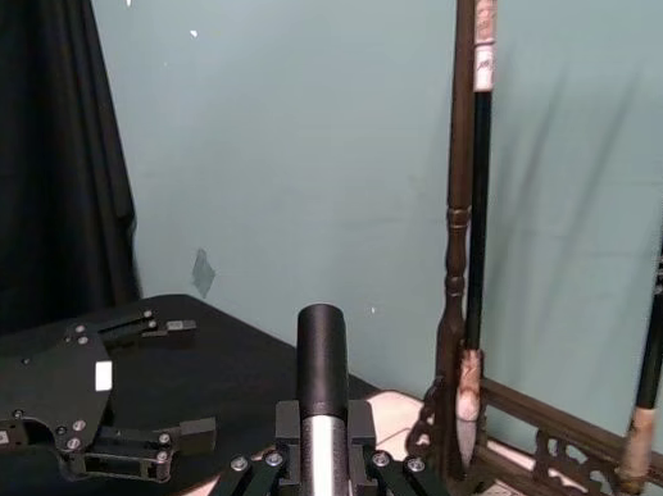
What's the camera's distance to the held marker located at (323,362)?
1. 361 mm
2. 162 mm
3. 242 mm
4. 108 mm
2.

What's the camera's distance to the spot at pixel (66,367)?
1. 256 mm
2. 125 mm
1.

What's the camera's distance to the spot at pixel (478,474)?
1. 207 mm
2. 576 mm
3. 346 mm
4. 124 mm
3.

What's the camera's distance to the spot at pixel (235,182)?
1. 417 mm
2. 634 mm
2.

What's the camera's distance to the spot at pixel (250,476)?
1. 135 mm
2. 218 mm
1.

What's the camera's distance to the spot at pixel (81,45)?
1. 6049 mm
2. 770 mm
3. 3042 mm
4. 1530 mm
2.

